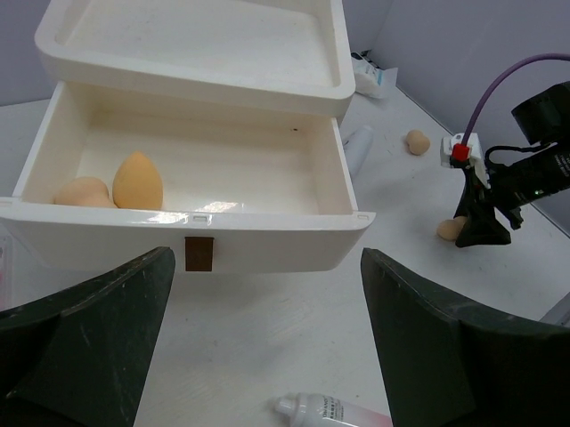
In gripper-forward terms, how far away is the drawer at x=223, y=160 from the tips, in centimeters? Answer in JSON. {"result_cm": 19.0}
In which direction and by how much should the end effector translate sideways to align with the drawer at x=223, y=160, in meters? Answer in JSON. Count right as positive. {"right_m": -0.052}
